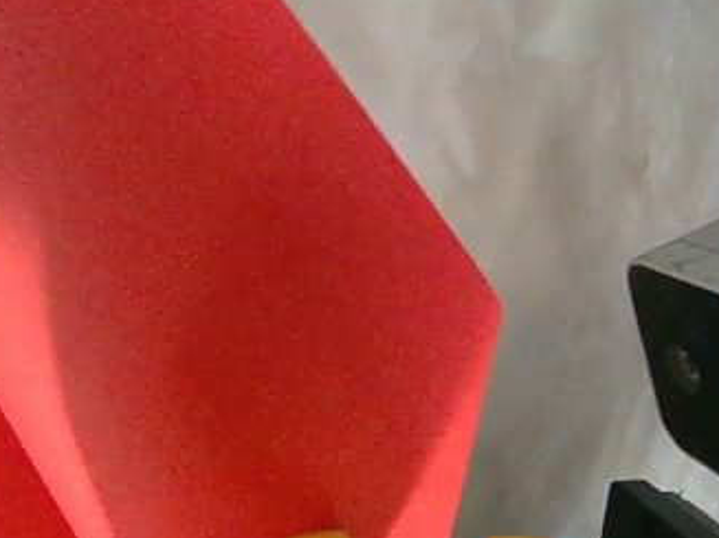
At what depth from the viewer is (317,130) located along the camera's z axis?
0.264 feet

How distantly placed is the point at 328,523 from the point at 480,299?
2.9 cm

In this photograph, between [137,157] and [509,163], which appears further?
[509,163]

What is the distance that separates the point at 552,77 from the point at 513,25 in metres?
0.019

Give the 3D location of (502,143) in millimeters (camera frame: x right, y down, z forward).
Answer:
(27, -24, 164)

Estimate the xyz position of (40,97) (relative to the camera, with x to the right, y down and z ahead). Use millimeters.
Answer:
(-24, -13, 67)

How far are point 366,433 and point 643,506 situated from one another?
11.0 cm

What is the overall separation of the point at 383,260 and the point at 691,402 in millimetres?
93

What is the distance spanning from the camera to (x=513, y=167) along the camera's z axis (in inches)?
6.63

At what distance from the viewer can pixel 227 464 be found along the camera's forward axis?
8.5cm

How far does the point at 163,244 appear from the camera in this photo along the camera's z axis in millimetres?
76

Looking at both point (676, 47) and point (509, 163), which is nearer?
point (509, 163)

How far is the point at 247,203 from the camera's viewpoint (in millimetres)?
79

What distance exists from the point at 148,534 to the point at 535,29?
12.5cm

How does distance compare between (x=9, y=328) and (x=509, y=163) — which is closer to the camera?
(x=9, y=328)

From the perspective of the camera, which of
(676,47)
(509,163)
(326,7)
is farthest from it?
(676,47)

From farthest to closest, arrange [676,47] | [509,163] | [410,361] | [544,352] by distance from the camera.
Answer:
[676,47] > [544,352] > [509,163] > [410,361]

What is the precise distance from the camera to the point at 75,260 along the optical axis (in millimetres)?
73

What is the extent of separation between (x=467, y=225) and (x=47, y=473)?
93mm

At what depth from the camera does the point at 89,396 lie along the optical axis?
7.8 cm

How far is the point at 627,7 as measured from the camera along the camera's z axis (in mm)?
203

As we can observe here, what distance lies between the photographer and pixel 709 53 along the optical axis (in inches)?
9.89

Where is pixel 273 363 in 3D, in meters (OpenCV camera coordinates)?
(-0.008, 0.009, 0.085)
